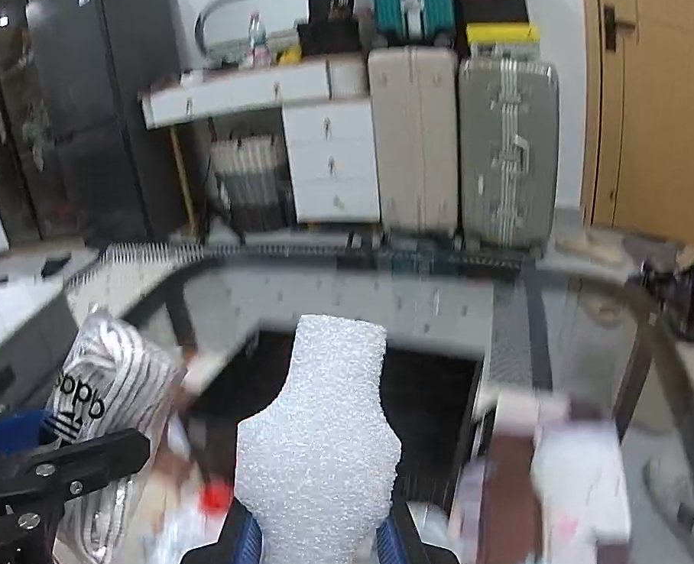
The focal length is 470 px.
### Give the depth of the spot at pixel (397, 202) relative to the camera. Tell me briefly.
About 1.779 metres.

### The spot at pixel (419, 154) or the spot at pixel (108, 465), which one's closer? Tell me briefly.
The closer one is the spot at pixel (108, 465).

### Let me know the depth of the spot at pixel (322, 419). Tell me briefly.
Somewhere near 0.108 metres.

